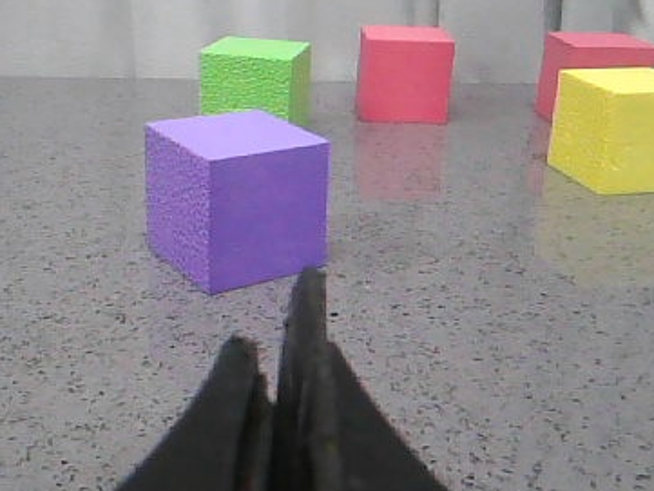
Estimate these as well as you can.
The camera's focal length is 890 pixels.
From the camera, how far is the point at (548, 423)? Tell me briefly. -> Seen from the camera, the point at (548, 423) lies at a depth of 0.300 m.
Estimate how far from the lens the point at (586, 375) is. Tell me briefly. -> Looking through the camera, the point at (586, 375) is about 0.329 m away.
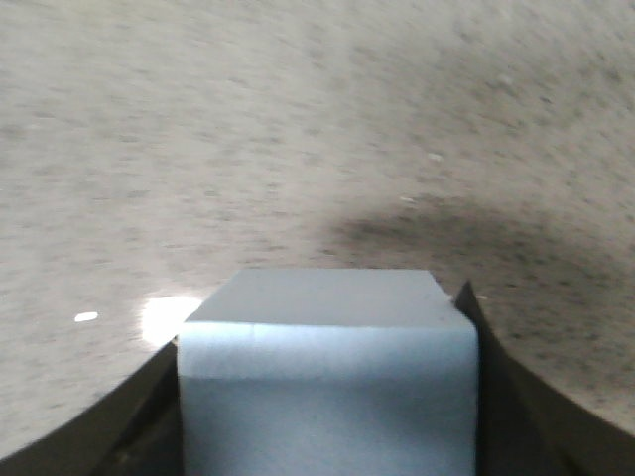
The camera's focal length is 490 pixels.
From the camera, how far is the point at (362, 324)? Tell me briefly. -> Seen from the camera, the point at (362, 324) lies at a depth of 0.090 m.
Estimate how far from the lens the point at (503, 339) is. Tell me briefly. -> Looking through the camera, the point at (503, 339) is about 0.196 m away.
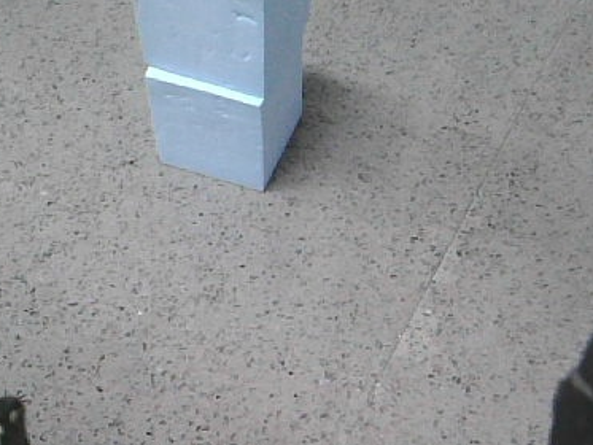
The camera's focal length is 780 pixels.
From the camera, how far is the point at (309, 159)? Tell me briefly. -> Seen from the camera, the point at (309, 159) lies at a depth of 0.412 m.
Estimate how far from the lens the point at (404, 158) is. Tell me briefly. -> Looking through the camera, the point at (404, 158) is about 0.413 m away.
